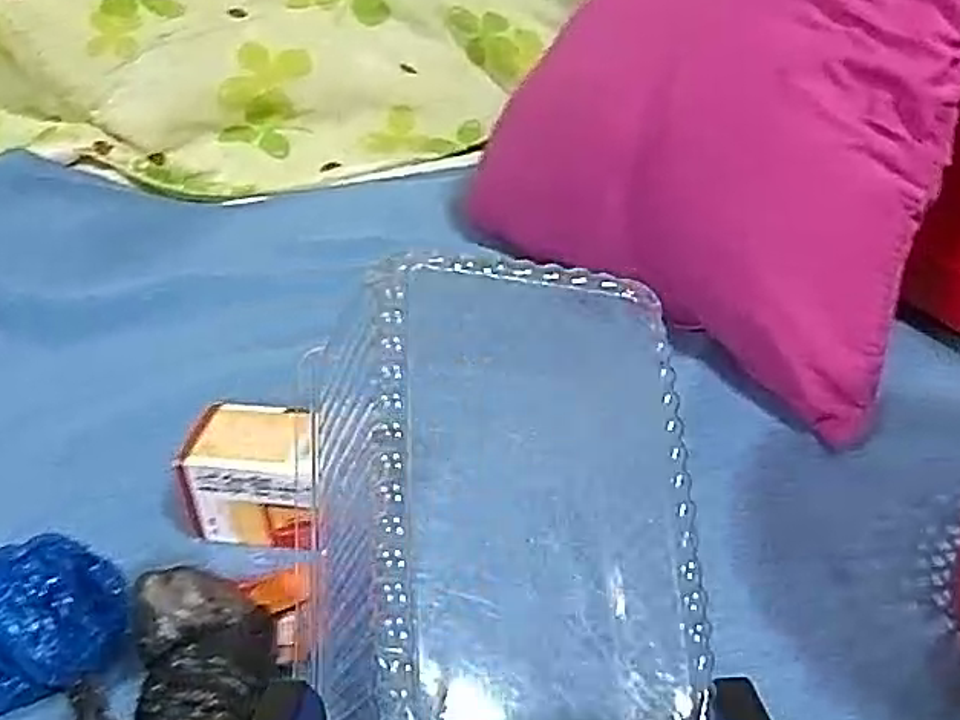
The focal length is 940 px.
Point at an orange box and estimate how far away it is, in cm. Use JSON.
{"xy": [242, 464], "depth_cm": 40.7}
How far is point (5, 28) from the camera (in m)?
0.779
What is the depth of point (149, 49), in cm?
83.5
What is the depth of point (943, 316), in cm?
56.1
